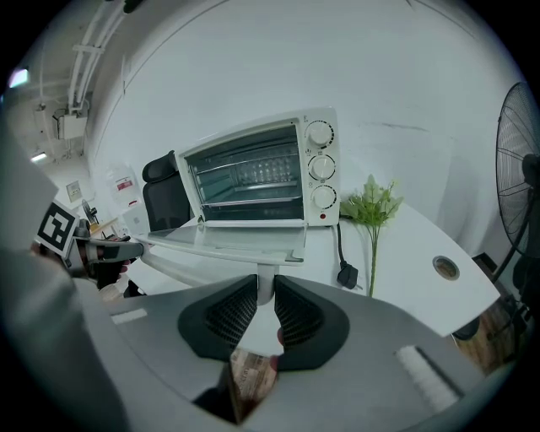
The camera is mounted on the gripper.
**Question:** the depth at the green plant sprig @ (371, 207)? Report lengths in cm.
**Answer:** The green plant sprig @ (371, 207) sits about 24.7cm away.

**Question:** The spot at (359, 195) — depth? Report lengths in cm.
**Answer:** That's 26.7cm.

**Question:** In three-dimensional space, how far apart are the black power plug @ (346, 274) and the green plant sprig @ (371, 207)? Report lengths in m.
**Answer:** They're about 0.188m apart.

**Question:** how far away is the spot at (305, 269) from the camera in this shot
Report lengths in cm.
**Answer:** About 21.2cm.

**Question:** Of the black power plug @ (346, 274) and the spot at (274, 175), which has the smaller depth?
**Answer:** The nearer one is the black power plug @ (346, 274).

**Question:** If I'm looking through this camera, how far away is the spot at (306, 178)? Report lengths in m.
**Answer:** Looks like 0.248m.

